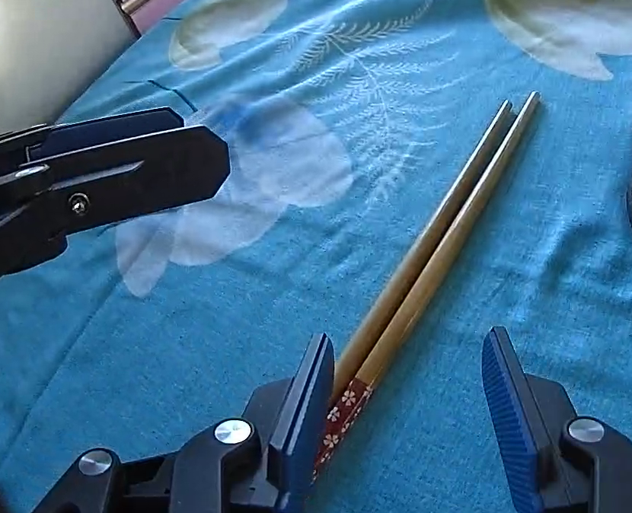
Measured in 3D, the distance from the spot at pixel column 582, row 282 to the spot at pixel column 151, row 275 is 17.2 cm.
The distance from the spot at pixel column 402, row 232 to the spot at pixel column 499, row 254 is 3.6 cm.
In the depth comparison of the spot at pixel column 383, row 274 and the spot at pixel column 151, row 275, the closer one is the spot at pixel column 383, row 274.
The photo places the spot at pixel column 499, row 254 at a depth of 14.0 cm.
